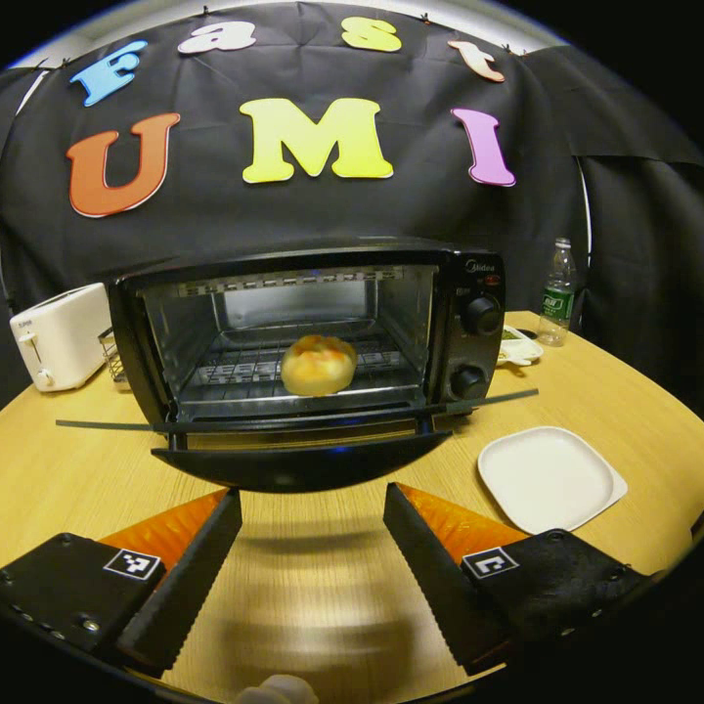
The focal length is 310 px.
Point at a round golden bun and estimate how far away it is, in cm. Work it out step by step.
Location: (318, 363)
Edges: (282, 365), (355, 365)
Apparent size = 355 - 282 = 73 px
True size: about 6.1 cm
Depth = focal length * true size / apparent size = 310 * 6.1 / 73 = 25.9 cm
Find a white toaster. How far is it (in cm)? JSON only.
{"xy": [58, 329], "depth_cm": 34.4}
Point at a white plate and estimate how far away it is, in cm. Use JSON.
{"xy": [552, 482], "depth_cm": 19.7}
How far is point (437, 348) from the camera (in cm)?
24.5
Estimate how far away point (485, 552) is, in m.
0.07
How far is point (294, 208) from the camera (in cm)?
55.6
